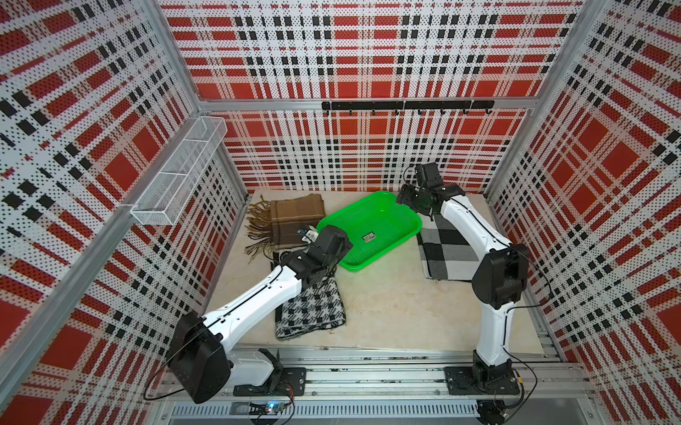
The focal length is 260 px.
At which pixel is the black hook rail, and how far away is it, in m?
(467, 106), 0.905 m
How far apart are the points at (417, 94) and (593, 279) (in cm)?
78.3
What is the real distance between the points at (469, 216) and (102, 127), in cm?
85.9
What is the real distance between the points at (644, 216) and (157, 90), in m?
1.303
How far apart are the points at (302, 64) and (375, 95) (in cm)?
25.9
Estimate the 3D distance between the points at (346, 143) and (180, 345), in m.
0.875
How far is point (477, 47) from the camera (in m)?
0.796
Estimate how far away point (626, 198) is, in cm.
64.2
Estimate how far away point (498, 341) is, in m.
0.607
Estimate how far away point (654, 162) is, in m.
0.584
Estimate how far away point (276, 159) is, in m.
1.139
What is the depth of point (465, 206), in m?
0.627
